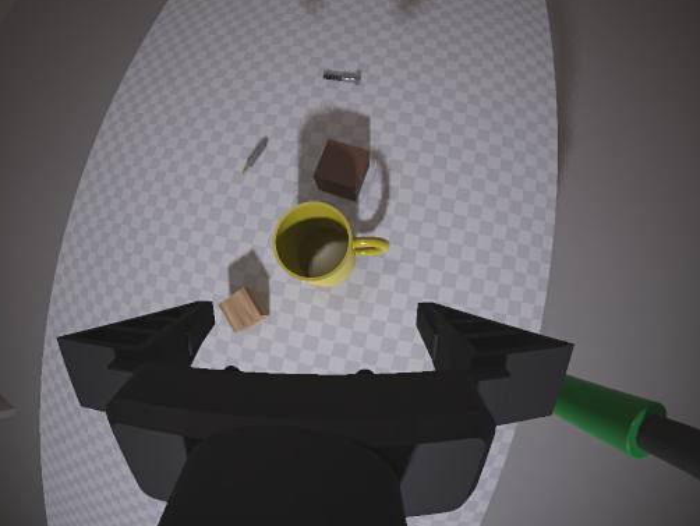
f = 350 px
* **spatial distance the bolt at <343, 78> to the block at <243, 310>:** 33 centimeters.
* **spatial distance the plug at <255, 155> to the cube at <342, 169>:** 13 centimeters.
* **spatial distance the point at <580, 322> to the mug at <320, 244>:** 134 centimeters.
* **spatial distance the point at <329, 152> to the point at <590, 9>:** 235 centimeters.
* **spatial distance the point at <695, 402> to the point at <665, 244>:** 90 centimeters.
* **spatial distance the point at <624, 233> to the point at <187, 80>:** 174 centimeters.
